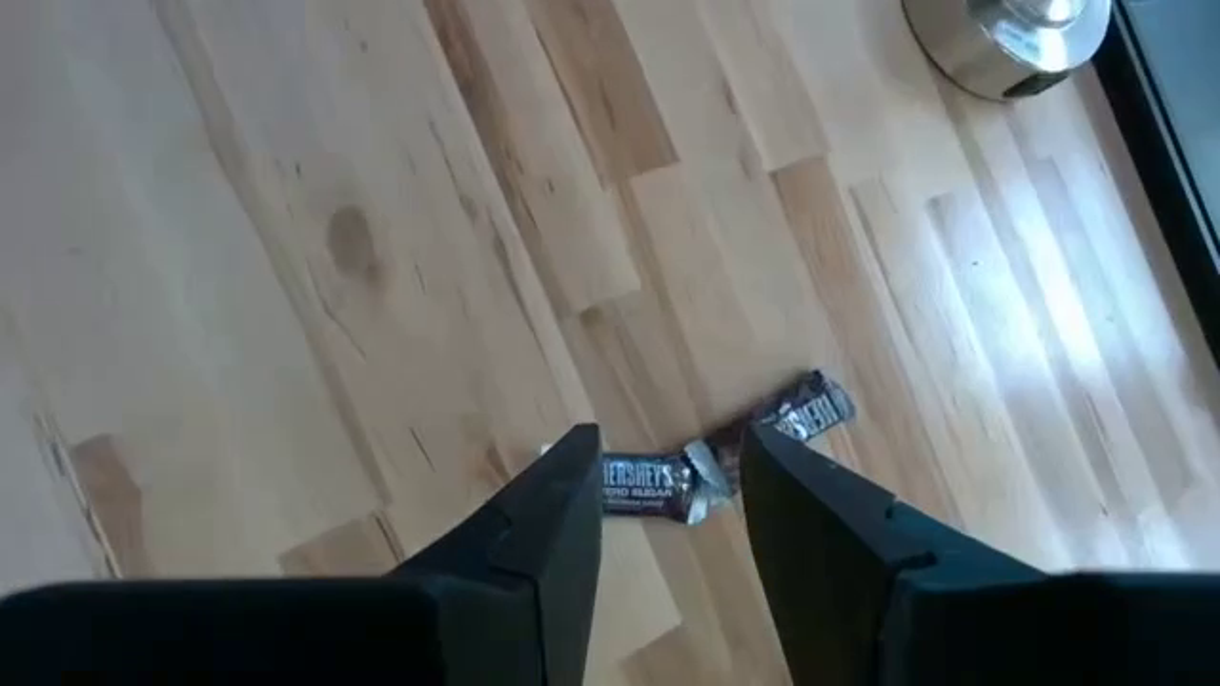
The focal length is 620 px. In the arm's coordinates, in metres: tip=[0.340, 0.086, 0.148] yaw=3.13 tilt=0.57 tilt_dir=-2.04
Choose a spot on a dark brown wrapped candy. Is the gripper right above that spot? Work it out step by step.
Dark brown wrapped candy: at (645, 483)
Where the gripper would land: (544, 440)
Error right in the picture ≈ 0.042 m
Error up in the picture ≈ -0.018 m
Picture right, in the arm's axes = (cos(yaw), sin(yaw)) = (cos(3.13), sin(3.13)) = (-1.000, 0.012)
Picture up, in the arm's axes = (-sin(yaw), cos(yaw)) = (-0.012, -1.000)
Move = error right × picture right + error up × picture up = 0.042 × (-1.000, 0.012) + (-0.018) × (-0.012, -1.000) = (-0.042, 0.019) m
Target = tip + move = (0.340, 0.086) + (-0.042, 0.019) = (0.298, 0.105) m
Distance to move = √((-0.042)² + 0.019²) = 0.046 m
Lined up (within 0.02 m)? 0.046 ≥ 0.02, so no
